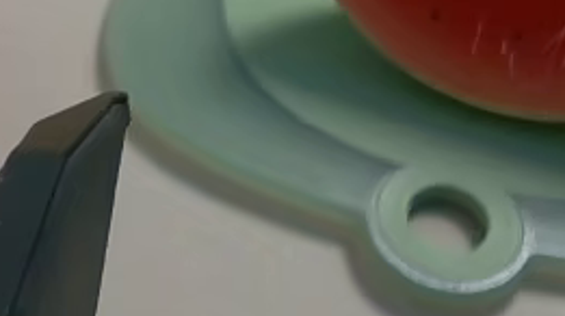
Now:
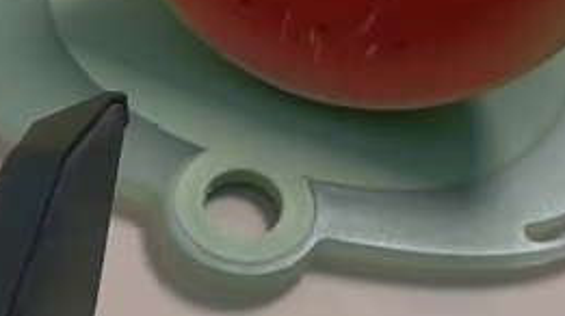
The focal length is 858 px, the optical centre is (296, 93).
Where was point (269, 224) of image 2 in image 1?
[476, 241]
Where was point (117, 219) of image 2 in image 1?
[319, 240]
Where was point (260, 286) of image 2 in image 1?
[473, 305]
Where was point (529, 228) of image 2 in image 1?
out of view
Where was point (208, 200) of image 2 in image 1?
[411, 218]
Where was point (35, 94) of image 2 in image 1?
[229, 122]
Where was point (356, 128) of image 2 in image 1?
[551, 143]
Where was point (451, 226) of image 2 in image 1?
out of view
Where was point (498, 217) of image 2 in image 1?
out of view
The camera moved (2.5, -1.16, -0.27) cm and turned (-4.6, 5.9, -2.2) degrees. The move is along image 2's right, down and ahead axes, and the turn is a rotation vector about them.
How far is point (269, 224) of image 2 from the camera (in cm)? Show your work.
In image 1: (476, 241)
Lens distortion: small
Without the rotation = (476, 241) rotated by (4.6, -5.9, 2.2) degrees = (380, 174)
Parallax in x = 380 − 269 = 111 px
Pixels from centre = 380 − 296 = 84 px
Depth = (focal length × move right − pixels from centre × move ahead) ÷ parallax = (858 × 2.5 − 84 × (-0.27)) ÷ 111 = (2145 − (-22.68)) ÷ 111 = 2167.68 ÷ 111 = 19.5 cm
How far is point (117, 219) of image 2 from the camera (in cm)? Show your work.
In image 1: (319, 240)
Lens distortion: small
Without the rotation = (319, 240) rotated by (4.6, -5.9, 2.2) degrees = (226, 169)
Parallax in x = 226 − 117 = 109 px
Pixels from centre = 226 − 296 = -70 px
Depth = (focal length × move right − pixels from centre × move ahead) ÷ parallax = (858 × 2.5 − (-70) × (-0.27)) ÷ 109 = (2145 − 18.9) ÷ 109 = 2126.1 ÷ 109 = 19.5 cm
